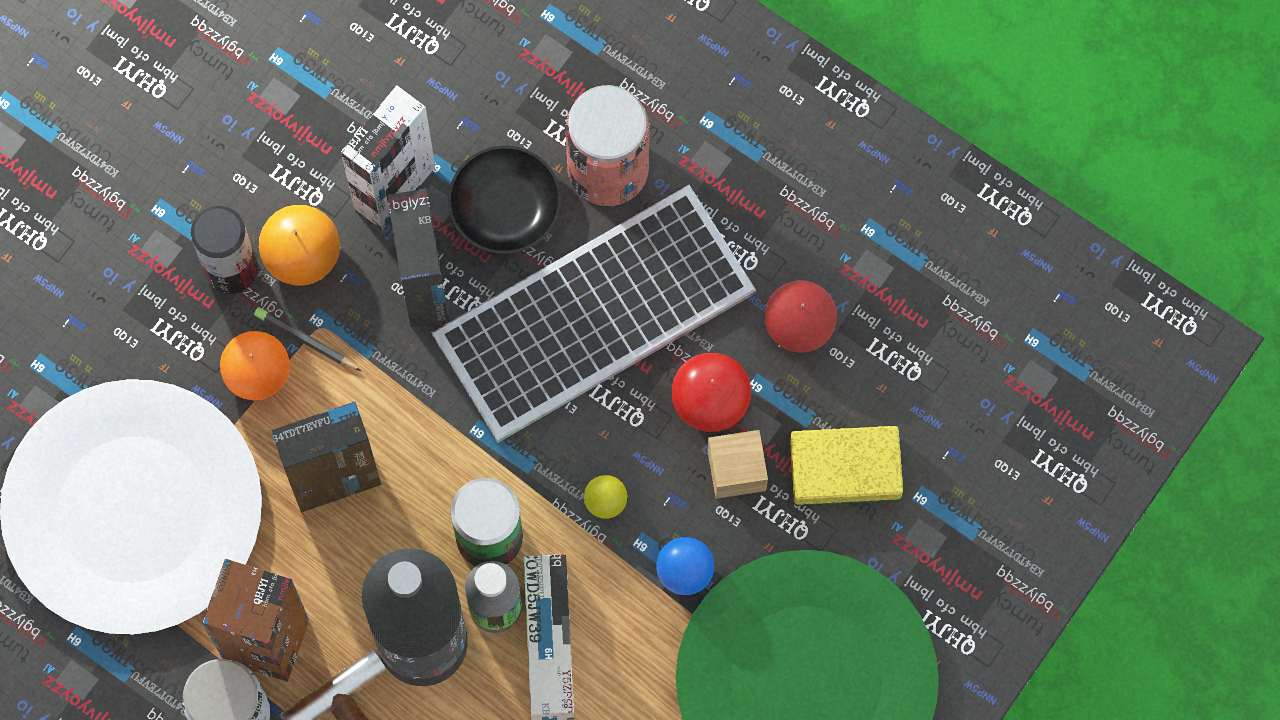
Depth to the bottle seen at (493,596), please.
351 cm.
Let me know the depth of the box seen at (327,456).
349 cm.
does the jar seen at (607,145) exceed 300 cm in distance from the camera
Yes.
Distance between the bottle seen at (493,596) and the jar seen at (607,145) please
46 cm.
Tell me the distance from the viewpoint to pixel (567,225).
374 cm.
How far apart, point to point, are the box seen at (327,456) and pixel (1056,438)?
74 cm.
